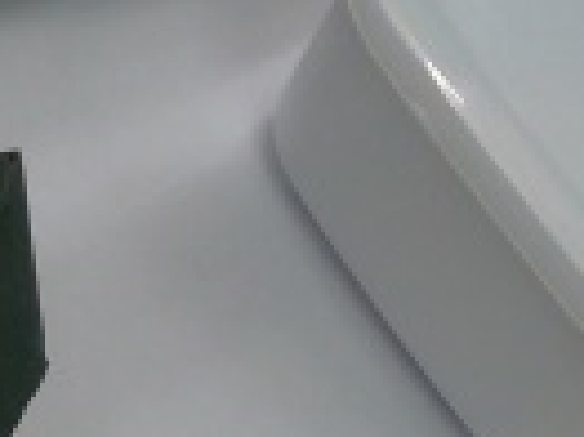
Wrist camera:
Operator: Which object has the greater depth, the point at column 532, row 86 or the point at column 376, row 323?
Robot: the point at column 376, row 323
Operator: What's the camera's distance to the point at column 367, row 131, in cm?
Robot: roughly 20.0 cm
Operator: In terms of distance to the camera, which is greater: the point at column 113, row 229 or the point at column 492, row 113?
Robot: the point at column 113, row 229
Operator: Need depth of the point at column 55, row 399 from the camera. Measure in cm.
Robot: roughly 18.4 cm
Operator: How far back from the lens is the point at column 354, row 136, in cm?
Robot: roughly 20.3 cm
